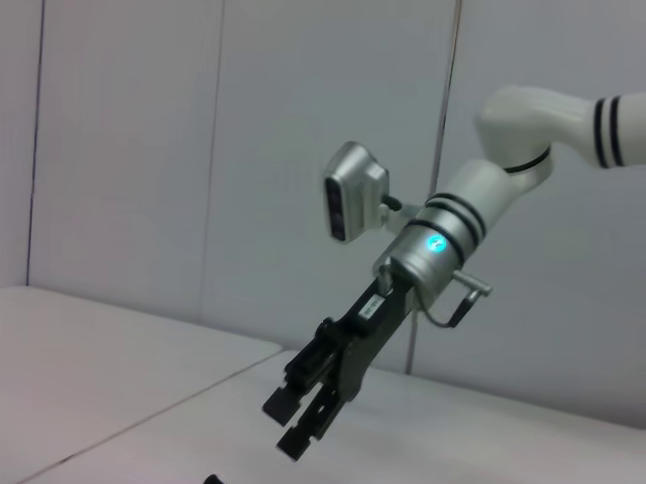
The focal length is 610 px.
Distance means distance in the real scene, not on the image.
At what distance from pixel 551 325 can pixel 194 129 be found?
0.62 m

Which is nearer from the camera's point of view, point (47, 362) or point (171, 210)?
point (47, 362)

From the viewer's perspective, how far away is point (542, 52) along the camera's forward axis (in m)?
0.80

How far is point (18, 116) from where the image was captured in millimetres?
1085

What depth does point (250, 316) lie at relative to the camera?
100.0cm

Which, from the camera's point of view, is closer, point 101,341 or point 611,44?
point 611,44

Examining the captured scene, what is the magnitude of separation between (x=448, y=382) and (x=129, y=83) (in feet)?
2.34

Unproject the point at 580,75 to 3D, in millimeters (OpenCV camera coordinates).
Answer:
(333, -215, 782)

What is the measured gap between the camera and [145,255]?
106.6 centimetres

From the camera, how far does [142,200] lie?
106.0 centimetres

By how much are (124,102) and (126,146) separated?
0.247ft

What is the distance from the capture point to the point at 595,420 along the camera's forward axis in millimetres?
800

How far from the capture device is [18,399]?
0.67 m

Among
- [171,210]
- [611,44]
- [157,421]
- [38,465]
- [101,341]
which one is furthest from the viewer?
[171,210]

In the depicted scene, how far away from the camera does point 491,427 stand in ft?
2.43

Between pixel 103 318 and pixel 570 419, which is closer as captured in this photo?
pixel 570 419

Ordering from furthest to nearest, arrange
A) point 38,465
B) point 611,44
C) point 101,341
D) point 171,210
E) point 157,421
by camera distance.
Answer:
point 171,210, point 101,341, point 611,44, point 157,421, point 38,465

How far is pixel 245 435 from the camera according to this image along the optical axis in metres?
0.65

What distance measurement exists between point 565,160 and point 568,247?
112 mm

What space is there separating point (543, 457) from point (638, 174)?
36.2 centimetres

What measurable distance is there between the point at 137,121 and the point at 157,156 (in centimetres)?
7.2

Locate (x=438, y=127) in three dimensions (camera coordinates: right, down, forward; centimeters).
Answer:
(17.1, -16.5, 86.0)

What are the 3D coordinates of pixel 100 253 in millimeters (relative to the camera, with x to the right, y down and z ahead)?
(-384, 14, 1102)
